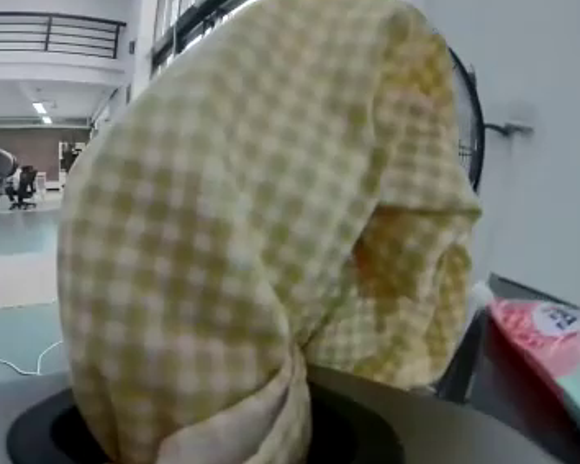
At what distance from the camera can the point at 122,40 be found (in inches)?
119.65

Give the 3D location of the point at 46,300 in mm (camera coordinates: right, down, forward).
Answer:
(-1547, 474, 1071)

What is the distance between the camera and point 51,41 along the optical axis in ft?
7.155

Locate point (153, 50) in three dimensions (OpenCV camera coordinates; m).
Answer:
(-1.763, -2.700, 2.738)

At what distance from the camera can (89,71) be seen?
9.227 ft

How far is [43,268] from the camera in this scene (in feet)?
4.618

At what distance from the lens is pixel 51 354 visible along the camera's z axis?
0.748 m

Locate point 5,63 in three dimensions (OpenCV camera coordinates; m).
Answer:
(-3.988, -2.759, 1.673)

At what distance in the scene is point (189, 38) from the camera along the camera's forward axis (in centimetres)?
216.5

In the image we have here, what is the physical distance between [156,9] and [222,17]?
2.107 meters

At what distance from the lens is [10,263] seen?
128.2 cm

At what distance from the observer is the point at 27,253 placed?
153.5 centimetres

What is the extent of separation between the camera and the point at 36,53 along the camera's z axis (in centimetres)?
201.5
